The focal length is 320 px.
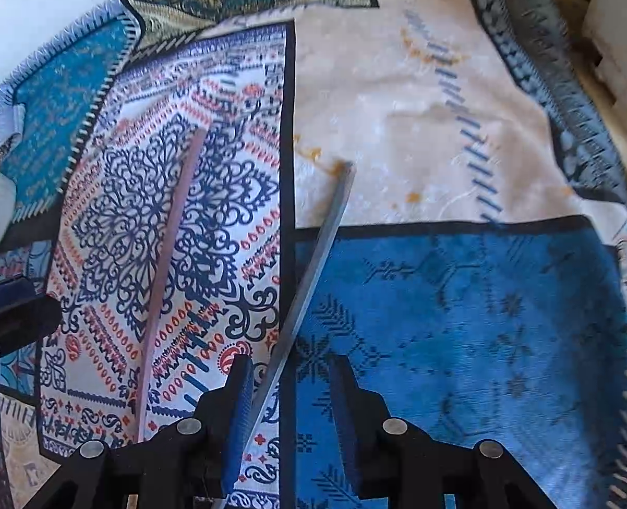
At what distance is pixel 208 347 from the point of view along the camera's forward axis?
0.140 m

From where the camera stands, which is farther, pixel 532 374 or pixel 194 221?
pixel 194 221

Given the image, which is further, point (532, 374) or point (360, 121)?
point (360, 121)

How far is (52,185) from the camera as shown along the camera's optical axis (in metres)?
0.198

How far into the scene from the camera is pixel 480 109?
167mm

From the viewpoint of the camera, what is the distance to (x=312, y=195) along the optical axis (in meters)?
0.159

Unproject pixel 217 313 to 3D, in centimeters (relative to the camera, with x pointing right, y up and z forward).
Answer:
(-4.5, -2.7, 14.4)

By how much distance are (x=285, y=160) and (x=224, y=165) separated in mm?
34

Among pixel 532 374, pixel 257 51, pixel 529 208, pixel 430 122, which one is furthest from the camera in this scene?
pixel 257 51

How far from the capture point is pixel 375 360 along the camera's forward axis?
5.15 inches

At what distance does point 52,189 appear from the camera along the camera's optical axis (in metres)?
0.197

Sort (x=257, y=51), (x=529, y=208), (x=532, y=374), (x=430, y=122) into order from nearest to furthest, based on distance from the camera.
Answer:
(x=532, y=374), (x=529, y=208), (x=430, y=122), (x=257, y=51)

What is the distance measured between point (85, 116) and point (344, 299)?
27.9 centimetres

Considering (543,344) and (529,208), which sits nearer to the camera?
(543,344)

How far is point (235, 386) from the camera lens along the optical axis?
93 mm

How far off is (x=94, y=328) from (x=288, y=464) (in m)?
0.131

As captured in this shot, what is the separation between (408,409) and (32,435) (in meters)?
0.242

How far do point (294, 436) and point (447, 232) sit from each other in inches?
4.63

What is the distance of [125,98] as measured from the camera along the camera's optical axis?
21.6cm

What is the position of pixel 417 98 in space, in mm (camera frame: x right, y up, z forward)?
(65, 96, 174)

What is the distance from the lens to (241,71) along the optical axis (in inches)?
7.98

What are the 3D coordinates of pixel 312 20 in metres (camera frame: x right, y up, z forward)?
(0.004, 0.194, 0.214)

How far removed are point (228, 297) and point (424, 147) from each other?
12.9cm
